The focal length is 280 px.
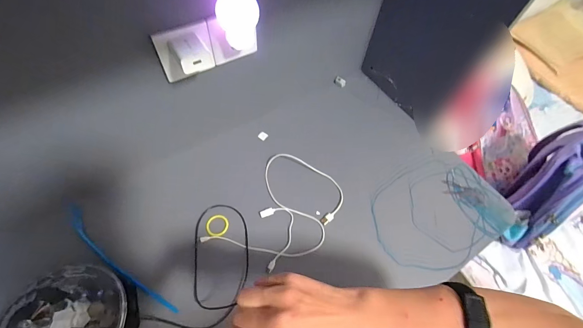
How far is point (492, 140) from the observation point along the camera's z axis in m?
0.851

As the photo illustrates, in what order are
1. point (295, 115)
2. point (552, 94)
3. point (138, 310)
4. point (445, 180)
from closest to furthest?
1. point (138, 310)
2. point (445, 180)
3. point (295, 115)
4. point (552, 94)

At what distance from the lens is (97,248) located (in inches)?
20.24

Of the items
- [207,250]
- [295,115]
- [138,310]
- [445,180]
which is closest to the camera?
[138,310]

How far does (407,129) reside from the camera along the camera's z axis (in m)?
0.696

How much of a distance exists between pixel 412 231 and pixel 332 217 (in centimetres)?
16.3

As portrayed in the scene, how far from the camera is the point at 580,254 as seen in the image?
807mm

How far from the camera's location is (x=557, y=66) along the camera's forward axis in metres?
1.120

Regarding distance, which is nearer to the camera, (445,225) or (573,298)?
(445,225)

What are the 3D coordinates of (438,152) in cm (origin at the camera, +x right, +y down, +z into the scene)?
(35.3, -2.8, 66.3)

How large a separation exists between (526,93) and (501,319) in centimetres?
103.2

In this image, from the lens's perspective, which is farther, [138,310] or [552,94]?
[552,94]

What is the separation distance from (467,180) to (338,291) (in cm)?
52.7

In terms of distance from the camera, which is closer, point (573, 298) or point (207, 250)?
point (207, 250)

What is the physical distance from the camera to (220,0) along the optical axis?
1.306 ft

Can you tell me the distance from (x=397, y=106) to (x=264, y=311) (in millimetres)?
633

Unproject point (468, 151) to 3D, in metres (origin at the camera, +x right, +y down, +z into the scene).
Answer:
(0.533, -0.038, 0.835)

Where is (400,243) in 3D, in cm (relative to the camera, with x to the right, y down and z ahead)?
(21.6, 15.8, 55.1)

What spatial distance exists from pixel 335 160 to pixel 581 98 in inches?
43.72

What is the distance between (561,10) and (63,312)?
177.0 centimetres

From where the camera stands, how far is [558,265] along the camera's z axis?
2.643 feet

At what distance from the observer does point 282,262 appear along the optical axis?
0.523 meters

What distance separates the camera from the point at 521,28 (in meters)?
1.184
